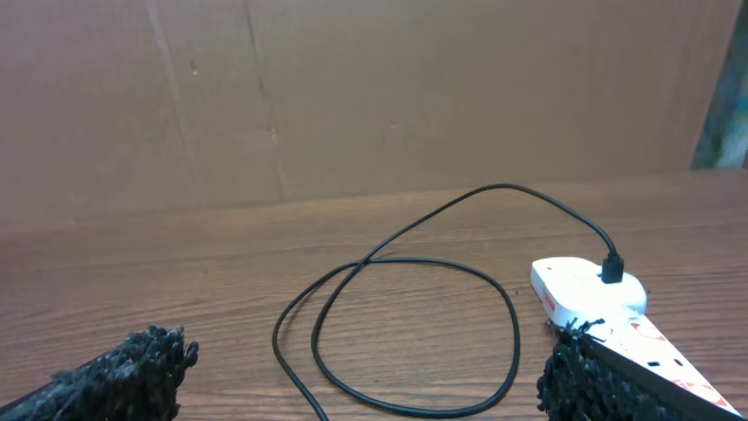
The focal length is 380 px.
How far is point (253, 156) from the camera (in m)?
0.625
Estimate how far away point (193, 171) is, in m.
0.637
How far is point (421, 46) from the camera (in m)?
0.547
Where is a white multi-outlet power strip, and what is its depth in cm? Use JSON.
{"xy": [582, 299], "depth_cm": 28.8}
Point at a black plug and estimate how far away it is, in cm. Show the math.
Pixel: (611, 276)
Endpoints: (611, 284), (614, 253)
Apparent span = √((614 − 611)² + (284 − 253)²) = 31 px
Actual span ≈ 2.4 cm
Depth = focal length × actual span / apparent span = 380 × 2.4 / 31 = 29.4 cm
